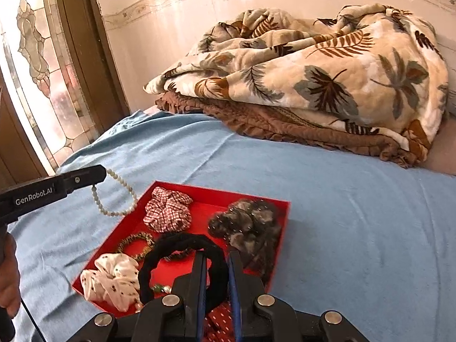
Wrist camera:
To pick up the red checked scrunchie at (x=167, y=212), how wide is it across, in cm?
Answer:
around 7.6 centimeters
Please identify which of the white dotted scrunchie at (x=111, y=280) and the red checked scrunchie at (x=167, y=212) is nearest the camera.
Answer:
the white dotted scrunchie
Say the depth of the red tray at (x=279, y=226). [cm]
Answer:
around 27.2 centimeters
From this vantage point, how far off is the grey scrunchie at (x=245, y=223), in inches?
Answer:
around 10.7 inches
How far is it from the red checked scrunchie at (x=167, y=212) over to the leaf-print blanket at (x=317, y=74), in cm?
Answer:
around 40.0 centimeters
